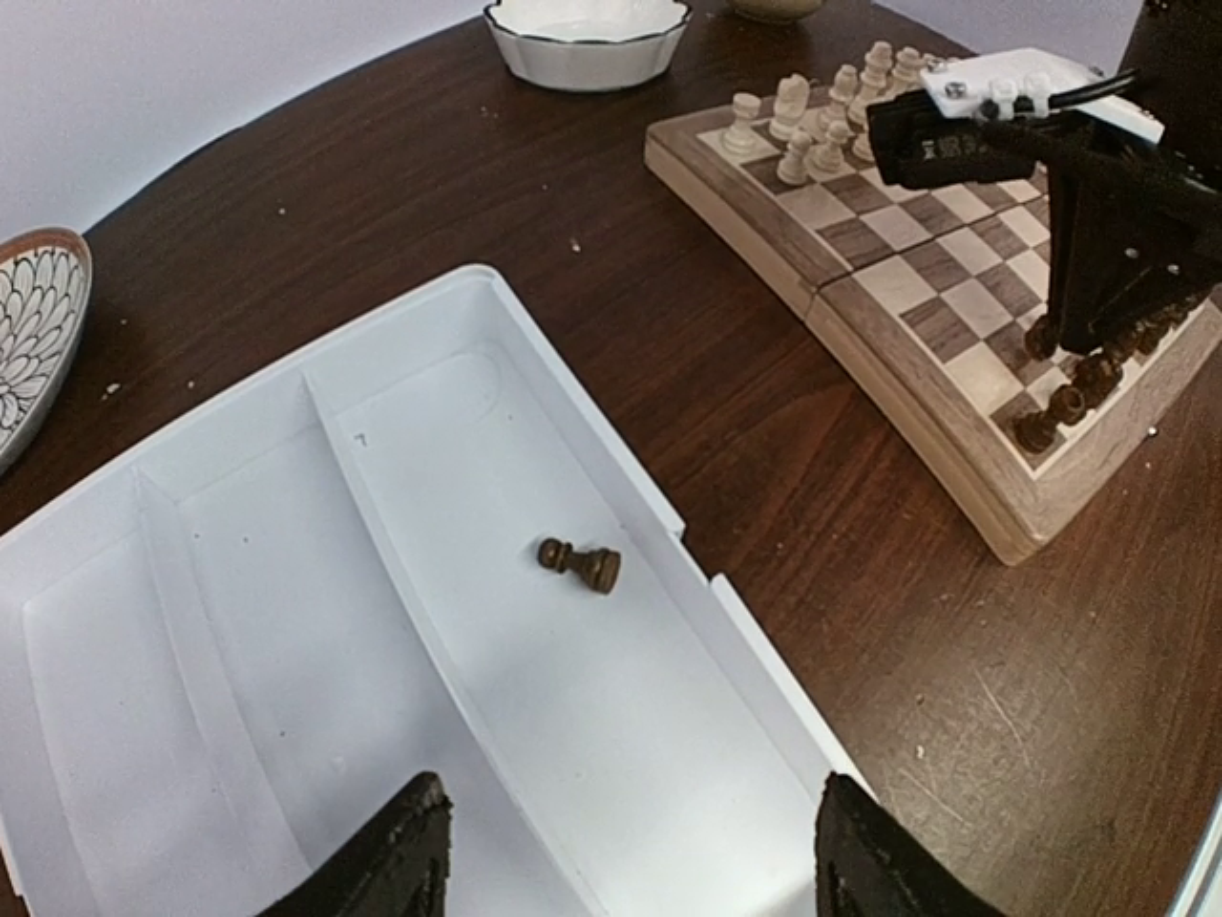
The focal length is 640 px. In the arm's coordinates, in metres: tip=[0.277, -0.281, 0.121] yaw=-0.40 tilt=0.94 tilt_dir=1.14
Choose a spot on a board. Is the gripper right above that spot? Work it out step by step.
Board: pixel (919, 285)
Where the gripper would land: (622, 810)
Gap right in the image: about 0.135 m
Gap up in the image: about 0.210 m
Image right, in the arm's axes = (cos(yaw), sin(yaw)) = (cos(-0.40), sin(-0.40)) = (0.921, -0.389)
Image up, in the arm's axes = (-sin(yaw), cos(yaw)) = (0.389, 0.921)
Move = gap right * image right + gap up * image up = 0.135 * (0.921, -0.389) + 0.210 * (0.389, 0.921) = (0.206, 0.141) m
New position = tip + move = (0.277, -0.281) + (0.206, 0.141) = (0.483, -0.140) m
Distance to move = sqrt(0.206^2 + 0.141^2) = 0.250 m
Lined up (within 0.02 m)? 0.250 >= 0.02, so no
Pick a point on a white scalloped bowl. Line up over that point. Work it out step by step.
White scalloped bowl: pixel (575, 46)
Where the gripper would land: (622, 810)
Gap right in the image: about -0.033 m
Gap up in the image: about 0.389 m
Image right, in the arm's axes = (cos(yaw), sin(yaw)) = (cos(-0.40), sin(-0.40)) = (0.921, -0.389)
Image up, in the arm's axes = (-sin(yaw), cos(yaw)) = (0.389, 0.921)
Move = gap right * image right + gap up * image up = -0.033 * (0.921, -0.389) + 0.389 * (0.389, 0.921) = (0.121, 0.371) m
New position = tip + move = (0.277, -0.281) + (0.121, 0.371) = (0.398, 0.090) m
Distance to move = sqrt(0.121^2 + 0.371^2) = 0.390 m
Already lined up (within 0.02 m)? 0.390 >= 0.02, so no
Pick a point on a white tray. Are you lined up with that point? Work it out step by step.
White tray: pixel (291, 610)
Where the gripper would land: (622, 810)
Gap right in the image: about -0.121 m
Gap up in the image: about 0.061 m
Image right, in the arm's axes = (cos(yaw), sin(yaw)) = (cos(-0.40), sin(-0.40)) = (0.921, -0.389)
Image up, in the arm's axes = (-sin(yaw), cos(yaw)) = (0.389, 0.921)
Move = gap right * image right + gap up * image up = -0.121 * (0.921, -0.389) + 0.061 * (0.389, 0.921) = (-0.088, 0.103) m
New position = tip + move = (0.277, -0.281) + (-0.088, 0.103) = (0.189, -0.178) m
Distance to move = sqrt((-0.088)^2 + 0.103^2) = 0.135 m
Lined up (within 0.02 m)? 0.135 >= 0.02, so no
